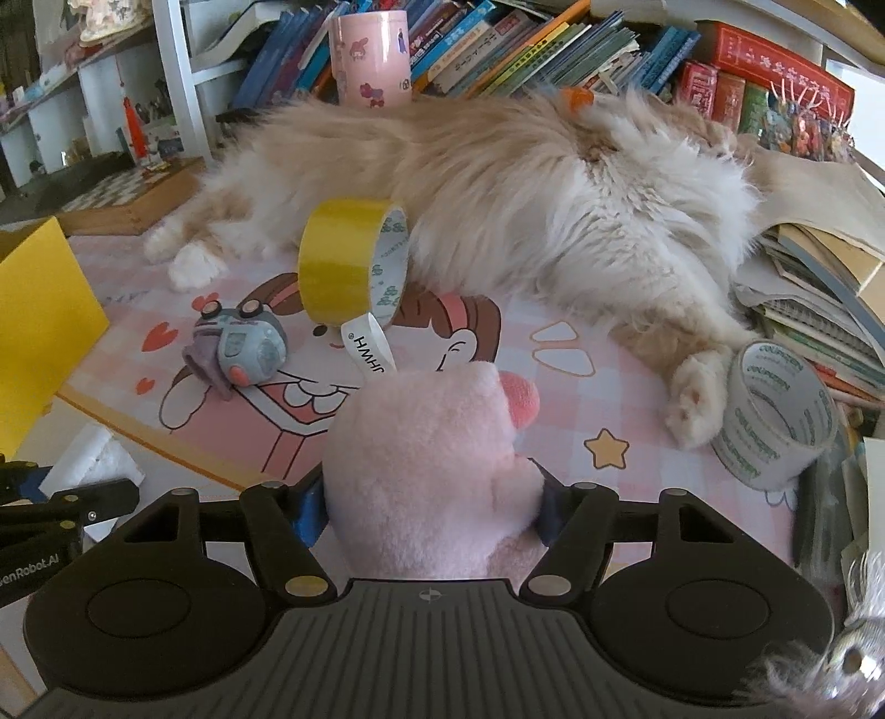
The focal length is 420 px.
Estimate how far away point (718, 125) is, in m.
0.234
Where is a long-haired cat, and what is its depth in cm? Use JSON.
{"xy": [525, 204], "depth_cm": 23.5}
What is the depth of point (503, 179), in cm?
23.5
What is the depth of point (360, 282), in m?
0.210
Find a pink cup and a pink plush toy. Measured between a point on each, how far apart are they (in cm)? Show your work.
Pink cup: at (370, 57), depth ≈ 33.6 cm
Pink plush toy: at (426, 470), depth ≈ 9.7 cm
Difference in the image plane ≈ 34.9 cm
Depth difference = 33.6 - 9.7 = 23.9 cm
Distance = sqrt(difference in the image plane^2 + depth difference^2) = sqrt(34.9^2 + 23.9^2) = 42.3 cm
